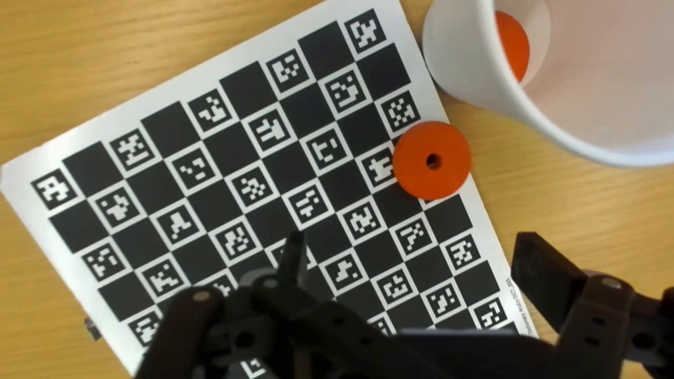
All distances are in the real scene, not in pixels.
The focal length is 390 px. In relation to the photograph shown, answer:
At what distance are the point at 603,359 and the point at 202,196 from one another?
16.3 cm

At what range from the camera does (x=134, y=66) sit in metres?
0.186

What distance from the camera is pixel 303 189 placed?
189mm

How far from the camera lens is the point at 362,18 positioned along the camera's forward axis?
17.7cm

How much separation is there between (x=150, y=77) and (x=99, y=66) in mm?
24

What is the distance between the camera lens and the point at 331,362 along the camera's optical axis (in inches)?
3.28

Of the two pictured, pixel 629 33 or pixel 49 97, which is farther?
pixel 49 97

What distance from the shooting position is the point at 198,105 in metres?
0.178

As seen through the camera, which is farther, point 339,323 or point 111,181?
point 111,181

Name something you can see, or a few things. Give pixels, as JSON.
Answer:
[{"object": "white cup", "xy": [457, 58]}, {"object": "orange ring", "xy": [413, 171]}]

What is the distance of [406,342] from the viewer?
91mm

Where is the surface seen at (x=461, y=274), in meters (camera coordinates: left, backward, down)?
(-0.065, -0.204, 0.044)

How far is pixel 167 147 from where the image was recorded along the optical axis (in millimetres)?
180

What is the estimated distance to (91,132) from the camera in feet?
0.576

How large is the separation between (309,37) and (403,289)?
0.133 metres

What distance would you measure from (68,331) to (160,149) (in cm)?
12.2

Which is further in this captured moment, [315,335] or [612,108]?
[612,108]

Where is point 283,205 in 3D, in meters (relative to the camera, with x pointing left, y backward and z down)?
(0.027, -0.189, 0.006)
